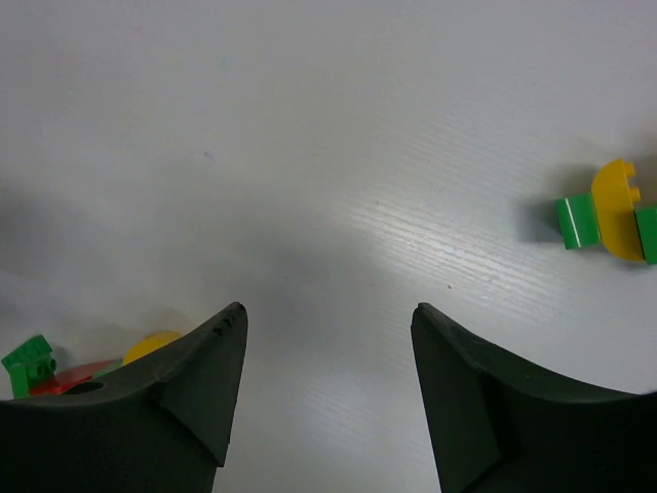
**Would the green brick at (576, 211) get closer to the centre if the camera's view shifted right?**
Yes

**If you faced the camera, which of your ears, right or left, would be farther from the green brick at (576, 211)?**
Right

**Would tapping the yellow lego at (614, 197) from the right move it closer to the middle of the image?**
Yes

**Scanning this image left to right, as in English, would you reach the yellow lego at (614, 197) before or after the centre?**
After

